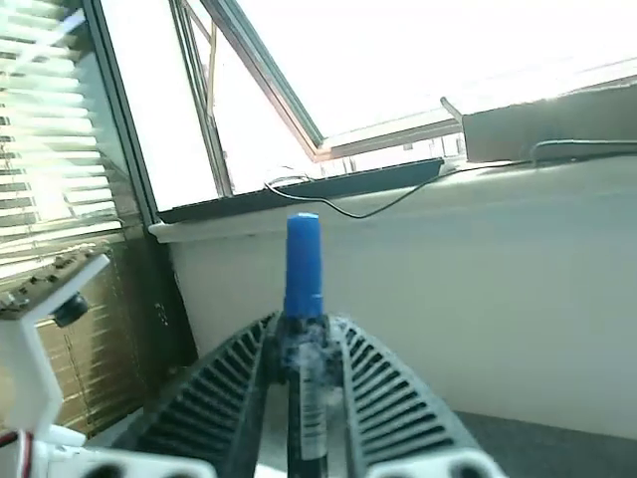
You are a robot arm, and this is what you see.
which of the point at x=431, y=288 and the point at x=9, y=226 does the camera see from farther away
The point at x=9, y=226
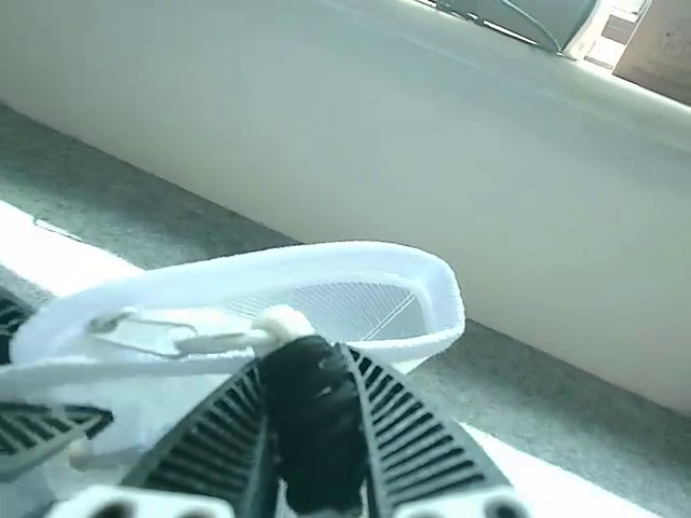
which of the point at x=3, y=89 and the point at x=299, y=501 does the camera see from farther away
The point at x=3, y=89
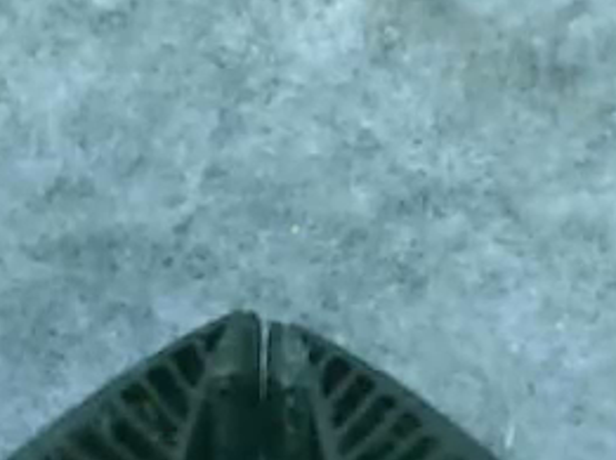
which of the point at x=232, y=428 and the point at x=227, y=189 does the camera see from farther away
The point at x=227, y=189
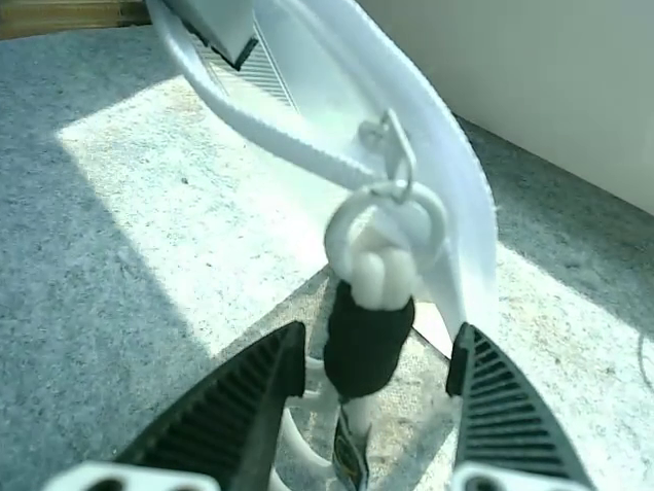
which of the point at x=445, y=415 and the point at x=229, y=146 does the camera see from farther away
The point at x=229, y=146
